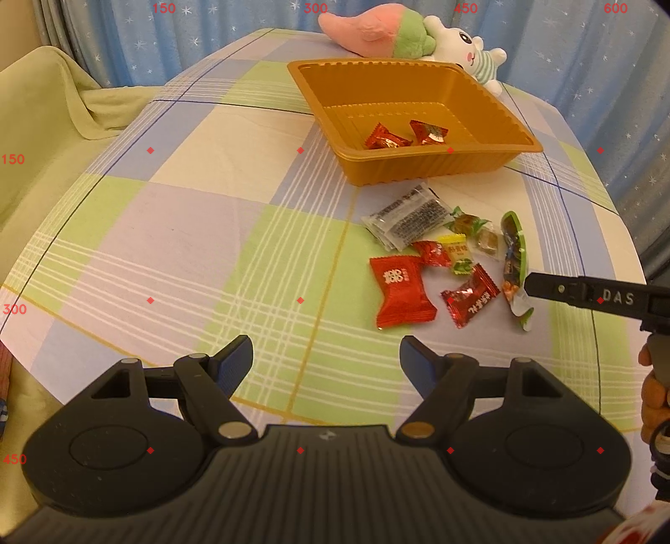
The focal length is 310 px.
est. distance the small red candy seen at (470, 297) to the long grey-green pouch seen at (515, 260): 6.1 centimeters.
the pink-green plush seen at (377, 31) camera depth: 42.4 centimeters.
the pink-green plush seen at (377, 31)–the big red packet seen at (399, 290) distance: 47.0 centimeters.
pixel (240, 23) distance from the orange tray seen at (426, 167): 78.7 centimeters.
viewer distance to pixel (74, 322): 20.4 centimeters.
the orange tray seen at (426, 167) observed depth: 30.4 centimeters.
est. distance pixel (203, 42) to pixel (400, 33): 65.5 centimeters.
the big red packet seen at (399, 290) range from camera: 22.4 centimeters.
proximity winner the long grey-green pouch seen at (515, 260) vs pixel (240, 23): The long grey-green pouch seen at (515, 260).
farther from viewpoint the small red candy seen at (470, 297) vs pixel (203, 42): Pixel (203, 42).
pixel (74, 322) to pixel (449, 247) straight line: 34.5 centimeters.
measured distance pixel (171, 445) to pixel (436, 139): 36.7 centimeters.
